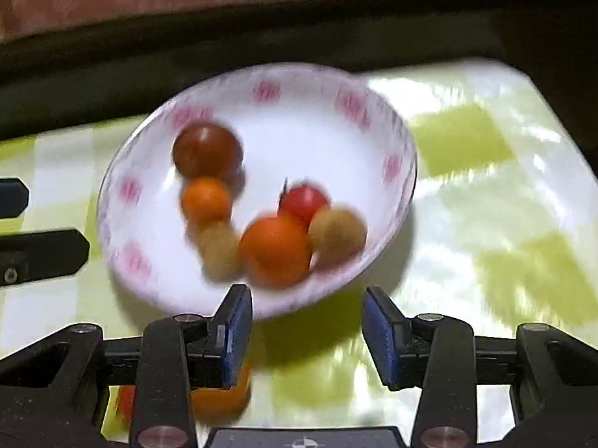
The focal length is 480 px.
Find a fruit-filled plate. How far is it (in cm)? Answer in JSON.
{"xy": [395, 137], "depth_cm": 26.1}
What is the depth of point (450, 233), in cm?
24.8
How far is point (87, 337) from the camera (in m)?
0.082
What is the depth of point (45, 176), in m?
0.323
